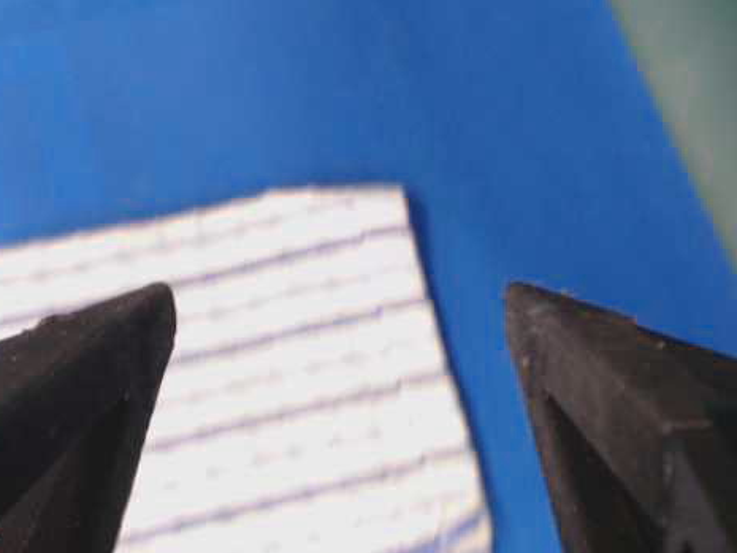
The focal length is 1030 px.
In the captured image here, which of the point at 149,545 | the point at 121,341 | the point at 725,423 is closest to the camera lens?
the point at 725,423

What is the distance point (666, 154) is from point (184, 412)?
19.5 centimetres

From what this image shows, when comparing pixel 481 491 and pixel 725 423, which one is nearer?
pixel 725 423

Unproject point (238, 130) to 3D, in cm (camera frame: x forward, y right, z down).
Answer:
(37.2, -4.7, -5.3)

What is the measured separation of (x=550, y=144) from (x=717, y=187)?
62 millimetres

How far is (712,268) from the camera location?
0.363 meters

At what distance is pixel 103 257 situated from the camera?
351 millimetres

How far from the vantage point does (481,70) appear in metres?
0.386

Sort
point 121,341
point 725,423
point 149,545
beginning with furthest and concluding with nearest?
point 149,545 → point 121,341 → point 725,423

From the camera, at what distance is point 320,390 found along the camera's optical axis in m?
0.339

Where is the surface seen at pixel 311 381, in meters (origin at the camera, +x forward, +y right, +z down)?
(0.339, -0.019, 0.034)

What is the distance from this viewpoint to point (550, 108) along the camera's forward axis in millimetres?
382

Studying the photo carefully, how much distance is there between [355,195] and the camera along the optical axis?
0.364 m

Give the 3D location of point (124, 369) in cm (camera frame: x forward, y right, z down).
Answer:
(13.1, -3.1, 1.2)

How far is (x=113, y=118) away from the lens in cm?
37.1

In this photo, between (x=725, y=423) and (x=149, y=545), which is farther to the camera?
(x=149, y=545)

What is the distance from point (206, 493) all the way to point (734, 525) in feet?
0.865

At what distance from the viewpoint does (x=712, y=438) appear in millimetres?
89

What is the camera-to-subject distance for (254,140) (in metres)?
0.371

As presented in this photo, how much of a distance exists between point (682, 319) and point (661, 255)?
24mm

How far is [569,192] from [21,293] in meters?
0.194

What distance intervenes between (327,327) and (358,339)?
11 millimetres

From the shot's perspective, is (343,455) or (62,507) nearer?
(62,507)
